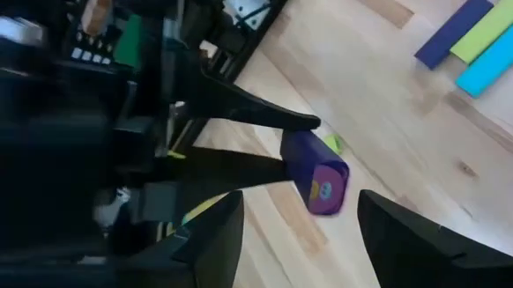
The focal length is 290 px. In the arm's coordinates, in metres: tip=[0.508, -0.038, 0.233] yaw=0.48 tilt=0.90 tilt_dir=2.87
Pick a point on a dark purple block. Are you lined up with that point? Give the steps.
Dark purple block: pixel (315, 167)
Going straight down, the gripper lands at: (313, 204)
Offset right in the image ≈ 0.004 m
Offset up in the image ≈ 0.014 m
Image right, in the arm's axes = (cos(yaw), sin(yaw)) = (cos(0.48), sin(0.48)) = (0.887, 0.462)
Image up, in the arm's axes = (-sin(yaw), cos(yaw)) = (-0.462, 0.887)
Move = offset right * image right + offset up * image up = 0.004 * (0.887, 0.462) + 0.014 * (-0.462, 0.887) = (-0.003, 0.014) m
Target = tip + move = (0.508, -0.038) + (-0.003, 0.014) = (0.505, -0.024) m
Distance to move = sqrt((-0.003)^2 + 0.014^2) = 0.014 m
Lined up (within 0.02 m)? 0.014 < 0.02, so yes
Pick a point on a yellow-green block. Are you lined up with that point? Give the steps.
Yellow-green block: pixel (498, 13)
Going straight down, the gripper lands at: (313, 204)
Offset right in the image ≈ 0.058 m
Offset up in the image ≈ 0.182 m
Image right, in the arm's axes = (cos(yaw), sin(yaw)) = (cos(0.48), sin(0.48)) = (0.887, 0.462)
Image up, in the arm's axes = (-sin(yaw), cos(yaw)) = (-0.462, 0.887)
Move = offset right * image right + offset up * image up = 0.058 * (0.887, 0.462) + 0.182 * (-0.462, 0.887) = (-0.033, 0.188) m
Target = tip + move = (0.508, -0.038) + (-0.033, 0.188) = (0.475, 0.150) m
Distance to move = sqrt((-0.033)^2 + 0.188^2) = 0.191 m
Lined up (within 0.02 m)? 0.191 >= 0.02, so no
